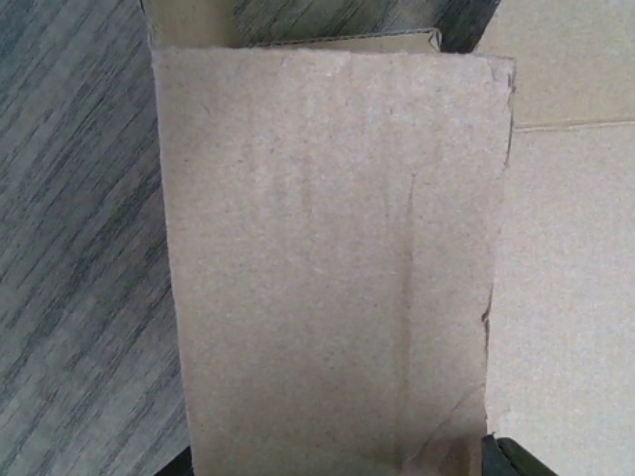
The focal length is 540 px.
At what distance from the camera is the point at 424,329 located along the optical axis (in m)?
0.081

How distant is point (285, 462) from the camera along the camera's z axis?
7.8 centimetres

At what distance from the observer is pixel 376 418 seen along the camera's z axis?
81mm

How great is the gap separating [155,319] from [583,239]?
5.29 inches

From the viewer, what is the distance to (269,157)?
0.072 metres

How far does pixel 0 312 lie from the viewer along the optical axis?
6.35 inches

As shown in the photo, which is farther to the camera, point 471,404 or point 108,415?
point 108,415

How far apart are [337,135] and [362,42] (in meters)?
0.098

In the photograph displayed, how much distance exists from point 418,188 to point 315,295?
0.83 inches

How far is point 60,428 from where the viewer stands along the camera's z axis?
163 mm

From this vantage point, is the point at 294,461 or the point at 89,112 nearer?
the point at 294,461

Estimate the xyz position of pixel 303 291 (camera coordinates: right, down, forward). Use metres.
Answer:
(-0.002, 0.008, 0.076)

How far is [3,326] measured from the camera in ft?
0.529

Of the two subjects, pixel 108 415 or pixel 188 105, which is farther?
pixel 108 415

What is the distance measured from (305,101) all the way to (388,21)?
10.2 cm

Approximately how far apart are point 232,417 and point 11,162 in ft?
0.400

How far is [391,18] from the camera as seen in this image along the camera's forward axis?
16.1cm

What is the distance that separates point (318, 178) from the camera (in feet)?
0.243

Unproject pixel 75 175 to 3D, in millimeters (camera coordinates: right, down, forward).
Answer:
(-69, -18, 160)

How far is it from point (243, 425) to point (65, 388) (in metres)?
0.110

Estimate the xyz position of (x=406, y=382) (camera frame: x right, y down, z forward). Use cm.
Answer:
(1.4, 2.2, 8.2)
